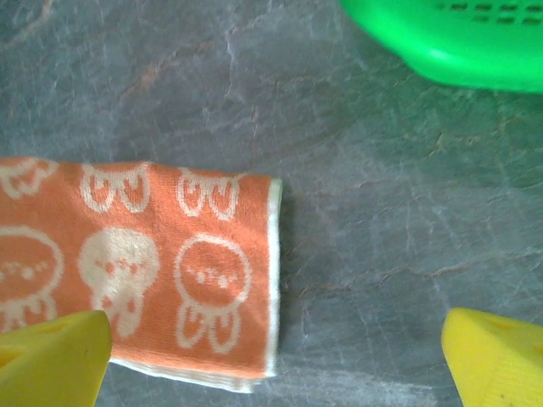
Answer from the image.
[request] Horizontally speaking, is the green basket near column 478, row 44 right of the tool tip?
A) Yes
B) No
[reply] A) Yes
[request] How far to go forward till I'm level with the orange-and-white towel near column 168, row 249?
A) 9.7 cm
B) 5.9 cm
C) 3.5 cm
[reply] A) 9.7 cm
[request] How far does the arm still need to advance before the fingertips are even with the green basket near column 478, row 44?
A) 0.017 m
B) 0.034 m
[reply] B) 0.034 m
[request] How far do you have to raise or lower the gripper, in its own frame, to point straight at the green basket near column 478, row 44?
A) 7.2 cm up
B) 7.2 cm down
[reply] A) 7.2 cm up
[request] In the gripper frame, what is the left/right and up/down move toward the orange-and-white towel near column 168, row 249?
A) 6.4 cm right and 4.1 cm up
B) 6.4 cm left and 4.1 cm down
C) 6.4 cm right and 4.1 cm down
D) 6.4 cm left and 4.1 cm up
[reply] B) 6.4 cm left and 4.1 cm down
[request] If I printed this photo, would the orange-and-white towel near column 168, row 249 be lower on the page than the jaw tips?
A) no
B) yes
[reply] A) no
